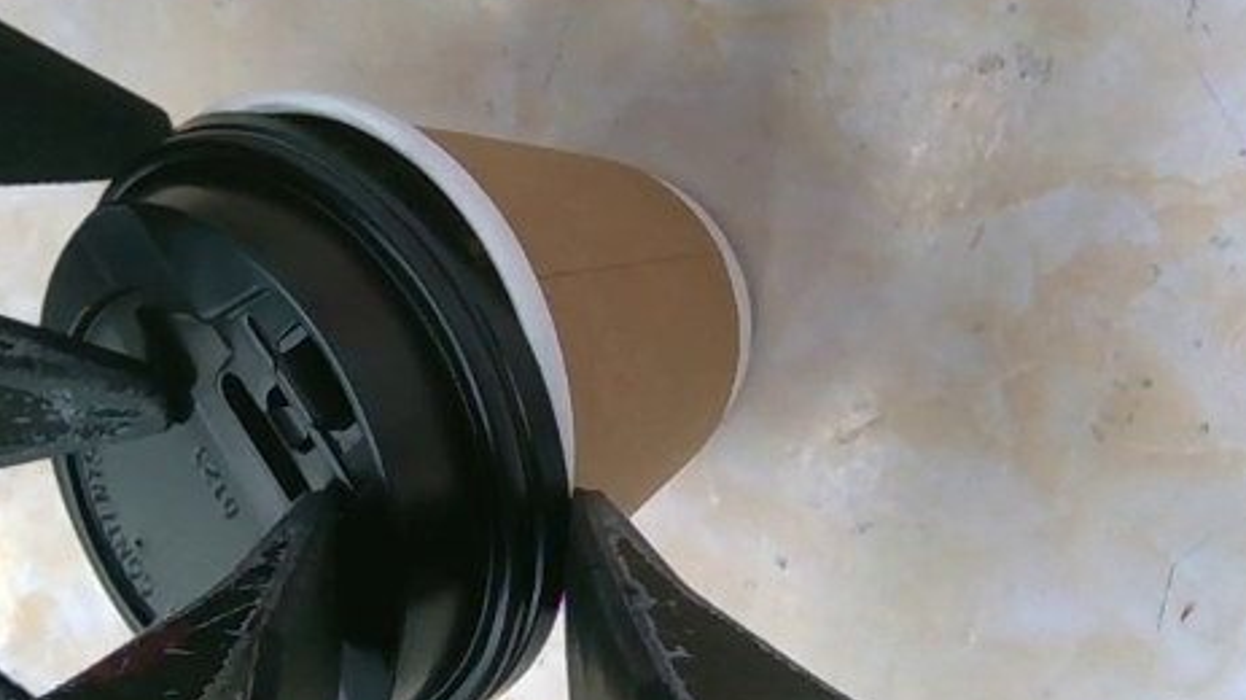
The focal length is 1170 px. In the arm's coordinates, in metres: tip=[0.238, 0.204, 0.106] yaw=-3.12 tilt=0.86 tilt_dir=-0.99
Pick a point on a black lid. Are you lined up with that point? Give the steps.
Black lid: at (273, 265)
Spot straight below the gripper: (459, 515)
Error right in the image ~ -0.015 m
Error up in the image ~ 0.033 m
Image right, in the arm's axes = (cos(yaw), sin(yaw)) = (cos(-3.12), sin(-3.12)) = (-1.000, -0.022)
Image up, in the arm's axes = (-sin(yaw), cos(yaw)) = (0.022, -1.000)
Move = error right * image right + error up * image up = -0.015 * (-1.000, -0.022) + 0.033 * (0.022, -1.000) = (0.016, -0.033) m
Target = tip + move = (0.238, 0.204) + (0.016, -0.033) = (0.254, 0.171) m
Length of the move = sqrt(0.016**2 + (-0.033)**2) = 0.037 m
Lined up (within 0.02 m)? 0.037 >= 0.02, so no
